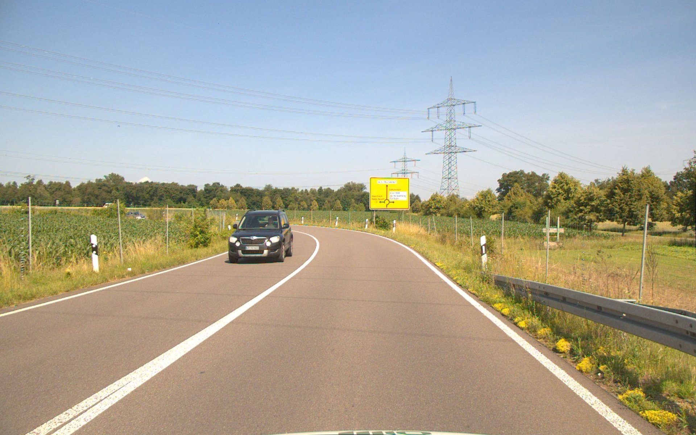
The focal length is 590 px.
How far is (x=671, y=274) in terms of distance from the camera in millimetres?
26518

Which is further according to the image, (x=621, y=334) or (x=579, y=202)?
(x=579, y=202)

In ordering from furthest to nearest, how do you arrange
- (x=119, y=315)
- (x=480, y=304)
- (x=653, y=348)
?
(x=480, y=304)
(x=119, y=315)
(x=653, y=348)

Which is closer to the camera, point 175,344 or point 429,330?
point 175,344

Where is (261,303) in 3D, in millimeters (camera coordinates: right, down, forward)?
(-1576, 1470, 10030)

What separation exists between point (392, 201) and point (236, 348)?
43.7 m

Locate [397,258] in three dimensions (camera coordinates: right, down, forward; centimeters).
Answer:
(146, 142, 1948)

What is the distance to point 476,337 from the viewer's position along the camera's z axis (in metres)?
7.28

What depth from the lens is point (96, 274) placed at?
14210mm

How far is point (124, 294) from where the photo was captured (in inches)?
449

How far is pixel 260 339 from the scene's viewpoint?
7.08m

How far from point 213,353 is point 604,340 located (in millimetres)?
4459

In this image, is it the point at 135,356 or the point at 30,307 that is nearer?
the point at 135,356

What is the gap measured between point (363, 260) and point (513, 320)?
10396 millimetres

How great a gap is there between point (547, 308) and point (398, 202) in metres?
41.4

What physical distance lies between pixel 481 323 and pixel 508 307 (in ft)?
4.34

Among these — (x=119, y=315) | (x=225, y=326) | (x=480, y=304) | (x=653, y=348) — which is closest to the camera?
(x=653, y=348)

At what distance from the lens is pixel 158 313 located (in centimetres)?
905

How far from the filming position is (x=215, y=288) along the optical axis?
476 inches

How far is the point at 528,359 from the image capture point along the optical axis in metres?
6.33

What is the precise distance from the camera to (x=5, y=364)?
5902 millimetres

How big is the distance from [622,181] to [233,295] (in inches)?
2425

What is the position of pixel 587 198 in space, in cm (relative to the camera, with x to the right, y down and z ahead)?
(2896, -182, 7254)
